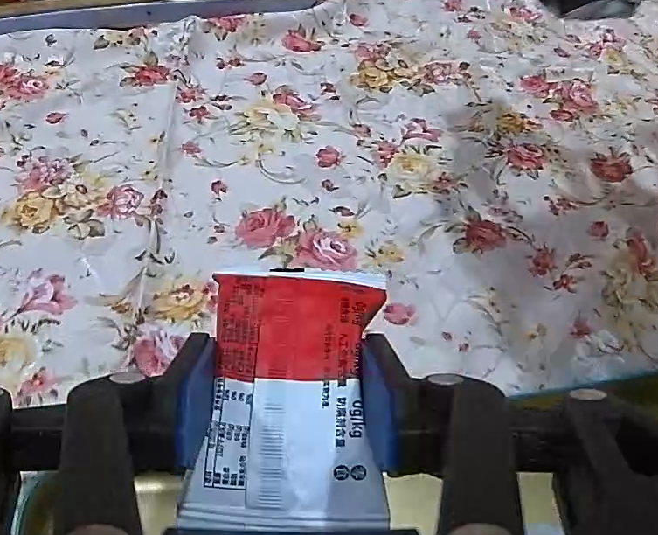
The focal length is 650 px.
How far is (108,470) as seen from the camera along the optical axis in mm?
75

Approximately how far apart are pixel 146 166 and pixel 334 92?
0.13 meters

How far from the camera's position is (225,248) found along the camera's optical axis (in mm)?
301

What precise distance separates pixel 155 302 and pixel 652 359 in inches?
9.07

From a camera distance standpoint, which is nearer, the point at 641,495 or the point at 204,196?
the point at 641,495

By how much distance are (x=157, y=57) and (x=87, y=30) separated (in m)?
0.06

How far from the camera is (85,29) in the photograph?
39.9 centimetres

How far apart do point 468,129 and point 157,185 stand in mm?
185

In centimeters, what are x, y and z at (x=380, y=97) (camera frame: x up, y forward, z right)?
(10.5, 39.3, 3.3)

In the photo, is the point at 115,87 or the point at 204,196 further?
the point at 115,87

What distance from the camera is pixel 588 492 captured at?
0.251 feet

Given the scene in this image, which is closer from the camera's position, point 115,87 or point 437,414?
point 437,414

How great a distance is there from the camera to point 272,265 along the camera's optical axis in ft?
0.98

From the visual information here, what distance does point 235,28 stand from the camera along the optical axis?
0.41 m

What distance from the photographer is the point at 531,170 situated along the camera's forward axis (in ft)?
1.18

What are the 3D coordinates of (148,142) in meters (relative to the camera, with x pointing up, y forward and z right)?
(0.067, 0.343, -0.099)

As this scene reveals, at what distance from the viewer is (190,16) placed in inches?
15.97
